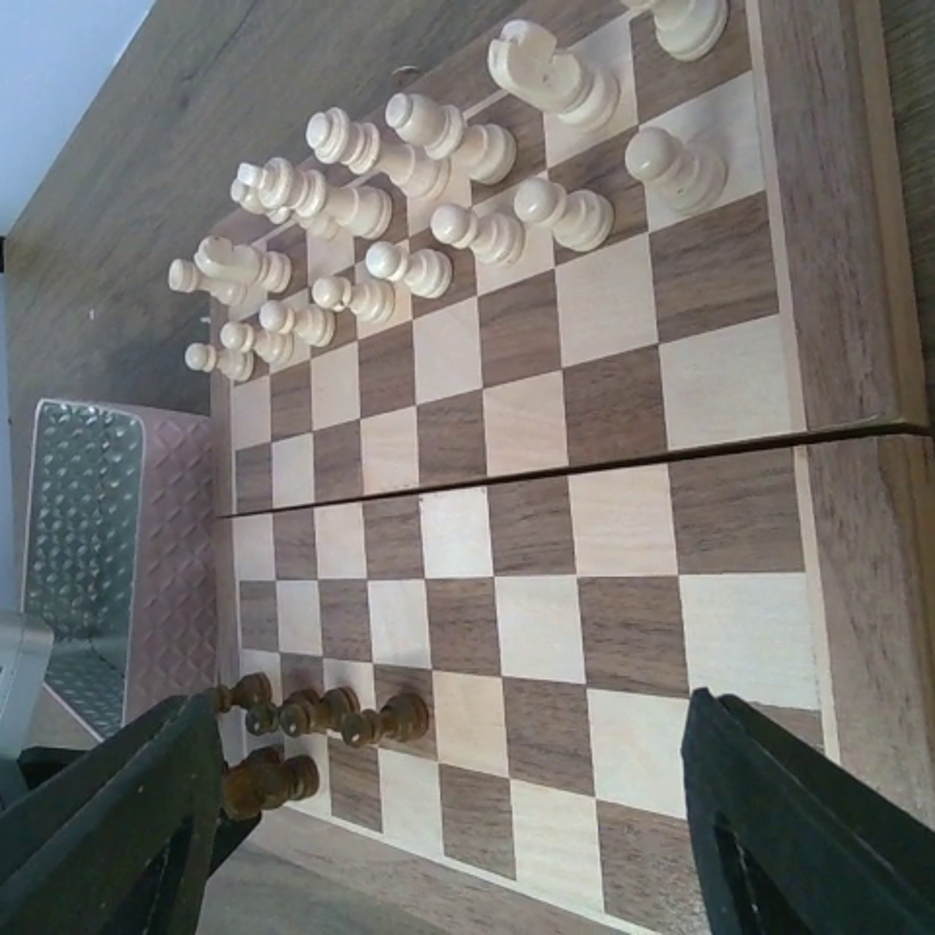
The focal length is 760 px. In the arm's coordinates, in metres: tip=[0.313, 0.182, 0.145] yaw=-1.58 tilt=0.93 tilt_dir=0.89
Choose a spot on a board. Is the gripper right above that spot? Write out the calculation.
Board: pixel (747, 322)
Going straight down, the gripper lands at: (797, 653)
Error right in the picture ≈ -0.008 m
Error up in the picture ≈ 0.076 m
Picture right, in the arm's axes = (cos(yaw), sin(yaw)) = (cos(-1.58), sin(-1.58)) = (-0.009, -1.000)
Picture up, in the arm's axes = (-sin(yaw), cos(yaw)) = (1.000, -0.009)
Move = error right * picture right + error up * picture up = -0.008 * (-0.009, -1.000) + 0.076 * (1.000, -0.009) = (0.076, 0.007) m
Target = tip + move = (0.313, 0.182) + (0.076, 0.007) = (0.389, 0.189) m
Distance to move = sqrt(0.076^2 + 0.007^2) = 0.076 m
Lined up (within 0.02 m)? 0.076 >= 0.02, so no
